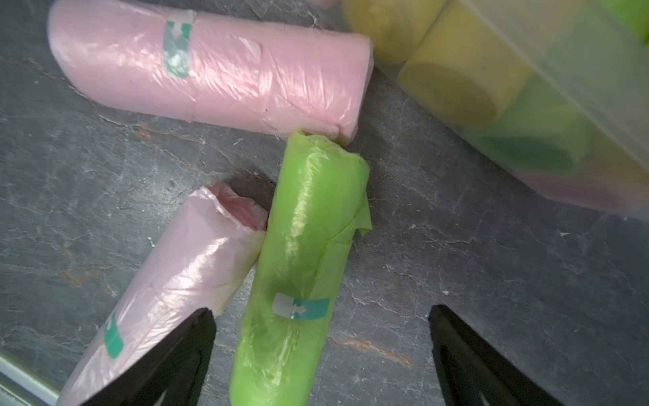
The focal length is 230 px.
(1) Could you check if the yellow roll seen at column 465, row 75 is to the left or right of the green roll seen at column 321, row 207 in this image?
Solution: right
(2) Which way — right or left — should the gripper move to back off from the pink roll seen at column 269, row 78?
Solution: right
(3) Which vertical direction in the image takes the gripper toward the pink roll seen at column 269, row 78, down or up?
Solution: up
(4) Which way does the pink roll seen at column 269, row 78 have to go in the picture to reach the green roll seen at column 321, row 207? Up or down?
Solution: down
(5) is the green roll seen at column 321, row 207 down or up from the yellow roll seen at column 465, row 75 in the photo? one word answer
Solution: down
